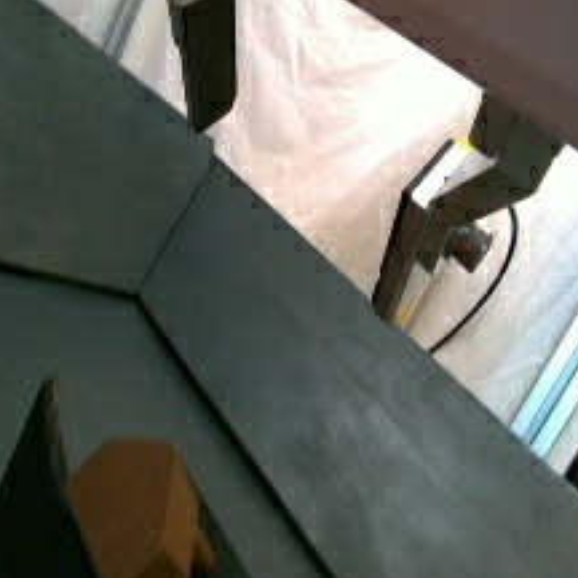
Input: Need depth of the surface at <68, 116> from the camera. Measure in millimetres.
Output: That's 407mm.
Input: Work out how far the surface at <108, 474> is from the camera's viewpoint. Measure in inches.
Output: That's 5.9in.
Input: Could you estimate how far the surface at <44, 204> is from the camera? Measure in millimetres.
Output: Its depth is about 378mm.
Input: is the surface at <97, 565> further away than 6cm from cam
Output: yes
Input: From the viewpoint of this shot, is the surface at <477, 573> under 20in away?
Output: yes
